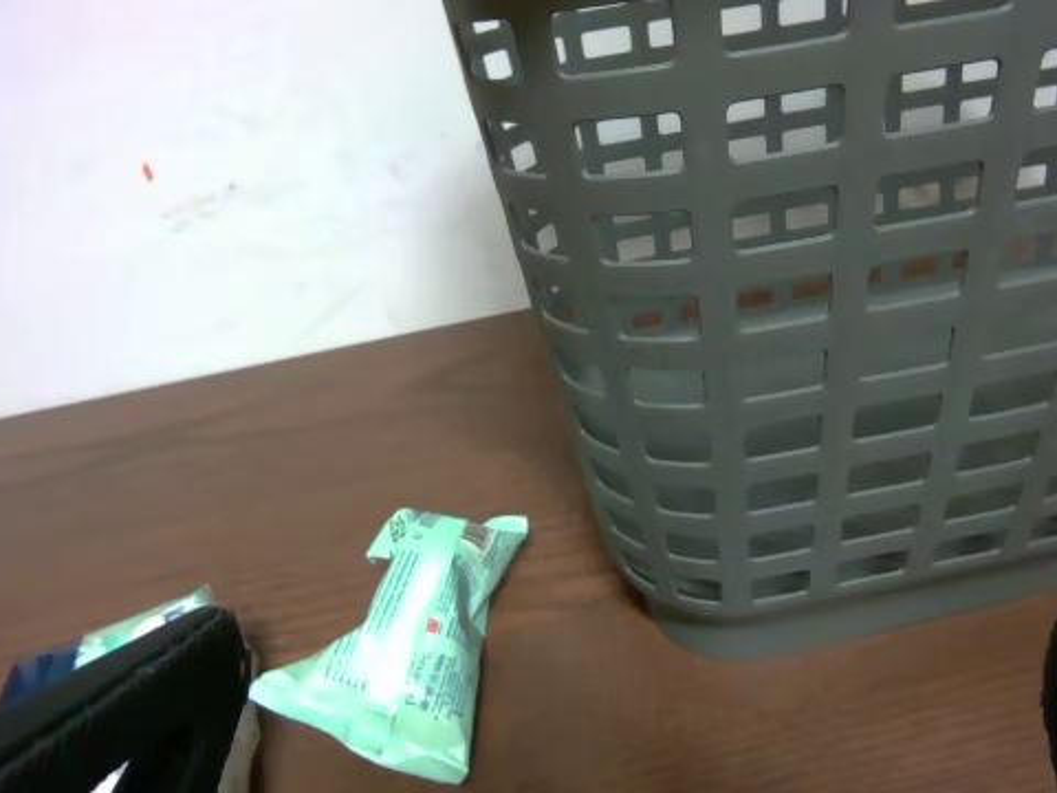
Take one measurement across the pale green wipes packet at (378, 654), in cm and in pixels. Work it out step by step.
Physical size ≈ 10.2 cm
Opposite edges: (354, 751), (414, 511)
Size in the image = sqrt((414 - 354)^2 + (751 - 511)^2) = 247 px
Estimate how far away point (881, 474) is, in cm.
22.9
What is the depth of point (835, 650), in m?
0.288
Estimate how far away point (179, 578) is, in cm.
38.4
